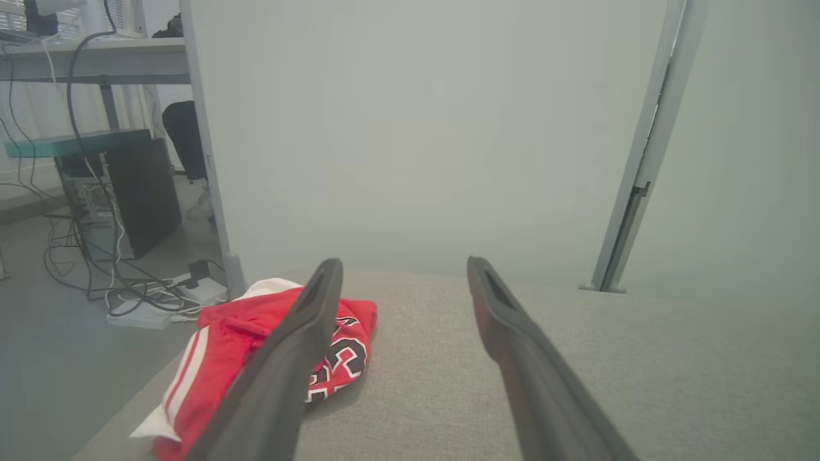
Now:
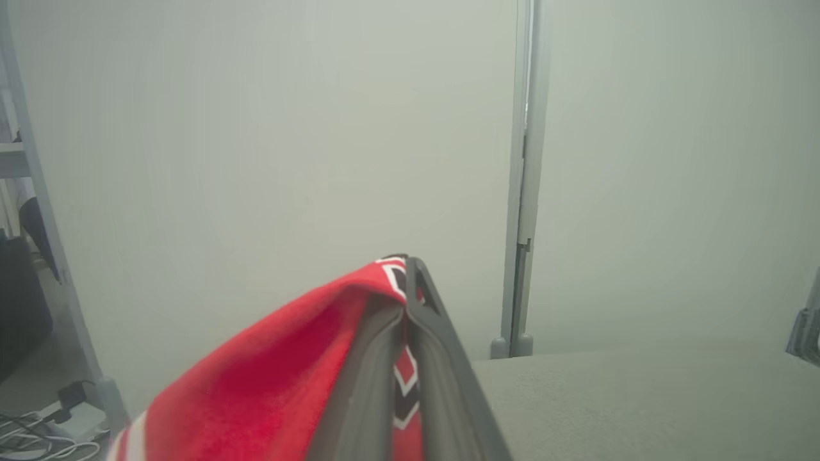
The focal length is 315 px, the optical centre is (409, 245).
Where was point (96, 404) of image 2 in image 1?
[218, 279]
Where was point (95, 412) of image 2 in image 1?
[216, 286]
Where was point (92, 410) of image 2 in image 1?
[214, 284]
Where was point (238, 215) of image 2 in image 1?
[358, 121]
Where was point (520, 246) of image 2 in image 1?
[636, 189]
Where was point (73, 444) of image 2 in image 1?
[199, 305]
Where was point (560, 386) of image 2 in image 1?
[665, 319]
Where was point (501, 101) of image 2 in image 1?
[650, 19]
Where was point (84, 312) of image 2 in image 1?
[223, 194]
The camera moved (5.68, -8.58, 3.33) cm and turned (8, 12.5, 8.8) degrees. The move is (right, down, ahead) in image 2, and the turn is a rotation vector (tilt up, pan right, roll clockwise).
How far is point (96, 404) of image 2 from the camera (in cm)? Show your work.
Same point in image 1: (218, 279)
Lens distortion: too large to triangulate
Depth by eye ≈ 93.6 cm
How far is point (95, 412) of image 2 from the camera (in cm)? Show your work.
Same point in image 1: (216, 286)
Lens distortion: too large to triangulate
Depth by eye ≈ 91.1 cm
